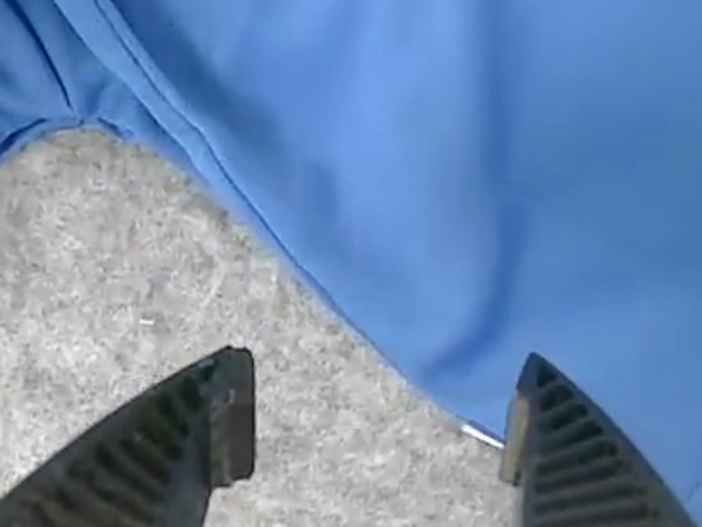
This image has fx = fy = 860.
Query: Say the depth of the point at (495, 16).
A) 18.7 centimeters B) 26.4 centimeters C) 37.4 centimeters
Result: A
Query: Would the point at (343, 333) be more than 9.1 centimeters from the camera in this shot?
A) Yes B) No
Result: A
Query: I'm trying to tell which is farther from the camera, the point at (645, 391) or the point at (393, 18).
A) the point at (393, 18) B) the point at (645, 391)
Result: B
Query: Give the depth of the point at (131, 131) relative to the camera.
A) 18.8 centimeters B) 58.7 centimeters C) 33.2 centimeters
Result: A
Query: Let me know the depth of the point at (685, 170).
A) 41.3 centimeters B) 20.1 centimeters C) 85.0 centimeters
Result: B
